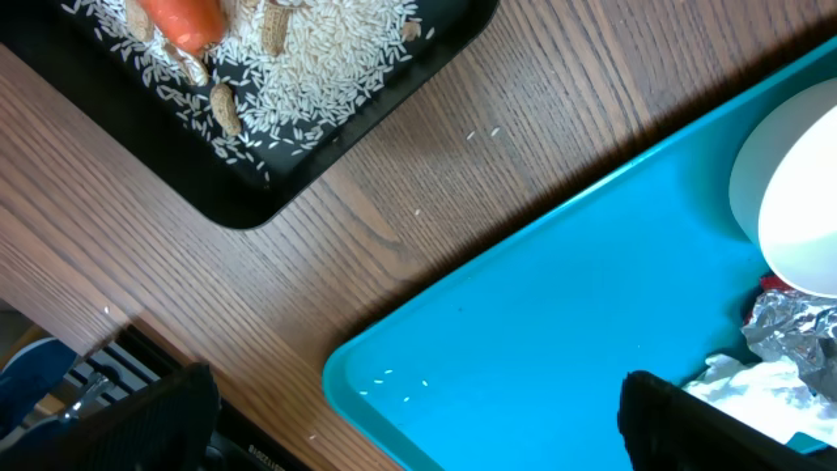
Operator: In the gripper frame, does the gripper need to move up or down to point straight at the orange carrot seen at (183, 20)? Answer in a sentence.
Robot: To aim directly at the orange carrot seen at (183, 20), the end effector must shift, in its own frame, up.
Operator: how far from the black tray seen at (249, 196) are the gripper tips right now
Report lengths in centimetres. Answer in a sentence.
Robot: Distance from the claw tips to the black tray seen at (249, 196) is estimated at 19.5 cm.
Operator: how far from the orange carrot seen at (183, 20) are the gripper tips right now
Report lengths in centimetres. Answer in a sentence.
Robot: Distance from the claw tips to the orange carrot seen at (183, 20) is estimated at 18.9 cm.
